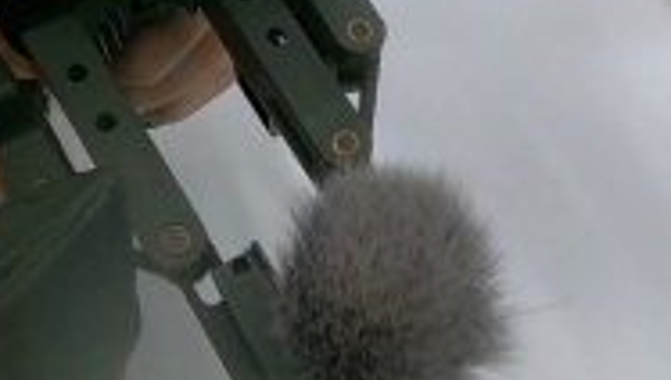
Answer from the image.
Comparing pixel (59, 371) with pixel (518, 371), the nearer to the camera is pixel (59, 371).
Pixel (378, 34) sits 14.7 cm from the camera.
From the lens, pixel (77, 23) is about 14.3 cm away.
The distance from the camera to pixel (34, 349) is 7.3 cm.
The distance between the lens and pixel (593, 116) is 27.8 cm.
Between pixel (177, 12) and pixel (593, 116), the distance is 16.6 cm.
